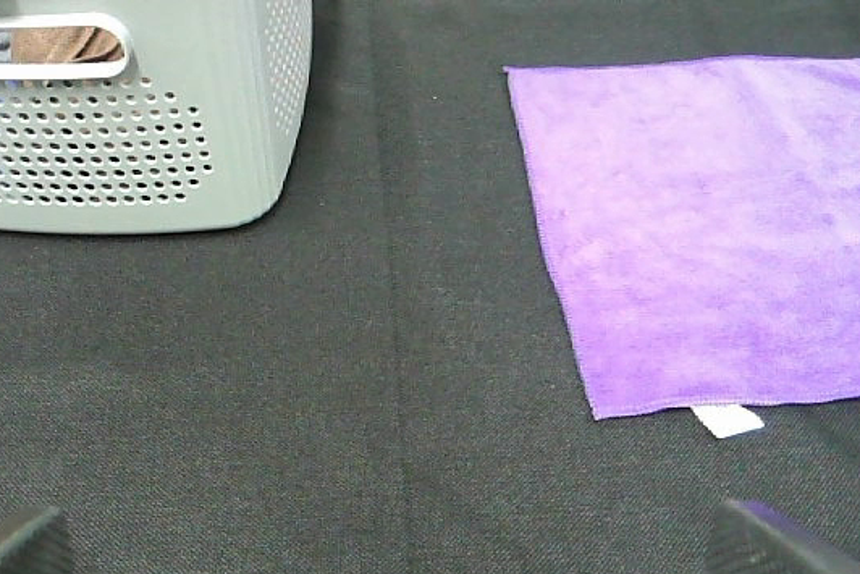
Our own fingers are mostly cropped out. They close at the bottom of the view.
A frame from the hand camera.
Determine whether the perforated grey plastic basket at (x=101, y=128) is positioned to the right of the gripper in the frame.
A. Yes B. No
B
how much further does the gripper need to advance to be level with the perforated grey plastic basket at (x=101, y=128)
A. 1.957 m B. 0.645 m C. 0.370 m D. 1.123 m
C
